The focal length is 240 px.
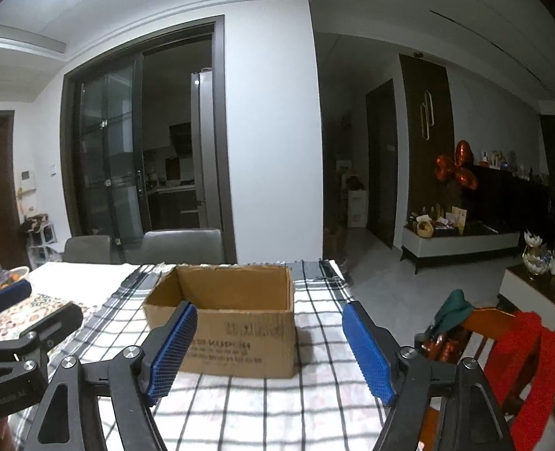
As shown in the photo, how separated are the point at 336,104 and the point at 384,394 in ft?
13.052

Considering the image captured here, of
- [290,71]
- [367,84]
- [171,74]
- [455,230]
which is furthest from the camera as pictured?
[367,84]

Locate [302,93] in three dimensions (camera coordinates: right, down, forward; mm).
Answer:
(165, -836, 1341)

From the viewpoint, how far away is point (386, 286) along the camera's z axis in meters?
1.920

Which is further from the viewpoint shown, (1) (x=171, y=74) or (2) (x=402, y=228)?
(1) (x=171, y=74)

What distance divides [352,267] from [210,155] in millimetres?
1713

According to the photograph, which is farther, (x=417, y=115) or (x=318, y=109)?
(x=417, y=115)

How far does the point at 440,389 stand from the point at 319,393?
0.322m

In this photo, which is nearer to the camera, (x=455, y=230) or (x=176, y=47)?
(x=176, y=47)

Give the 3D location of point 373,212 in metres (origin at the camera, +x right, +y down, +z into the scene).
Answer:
(1.410, -0.204, 3.318)

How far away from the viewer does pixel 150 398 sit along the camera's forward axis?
59 mm

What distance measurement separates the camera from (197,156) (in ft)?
5.573

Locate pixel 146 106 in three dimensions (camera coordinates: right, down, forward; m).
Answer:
(-2.138, -2.010, 3.176)

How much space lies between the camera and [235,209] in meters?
1.548

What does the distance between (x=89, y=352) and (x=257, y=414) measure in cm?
39.5

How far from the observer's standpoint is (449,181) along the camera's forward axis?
212.2 cm

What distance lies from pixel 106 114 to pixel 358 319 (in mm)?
2164

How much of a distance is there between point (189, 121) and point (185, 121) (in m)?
0.074

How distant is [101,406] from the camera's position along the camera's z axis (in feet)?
0.756

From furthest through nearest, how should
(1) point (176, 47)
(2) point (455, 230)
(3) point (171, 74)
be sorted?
1. (3) point (171, 74)
2. (2) point (455, 230)
3. (1) point (176, 47)

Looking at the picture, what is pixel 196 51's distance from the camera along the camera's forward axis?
75.15 inches

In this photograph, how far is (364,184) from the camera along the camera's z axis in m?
3.538

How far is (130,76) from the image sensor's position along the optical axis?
1345mm
